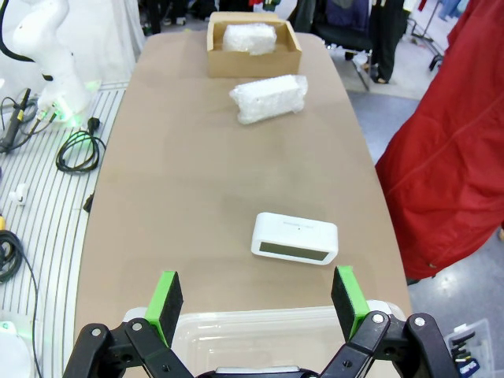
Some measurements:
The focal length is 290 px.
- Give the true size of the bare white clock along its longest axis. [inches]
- It comes to about 5.3 inches.
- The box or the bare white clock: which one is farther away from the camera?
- That's the box.
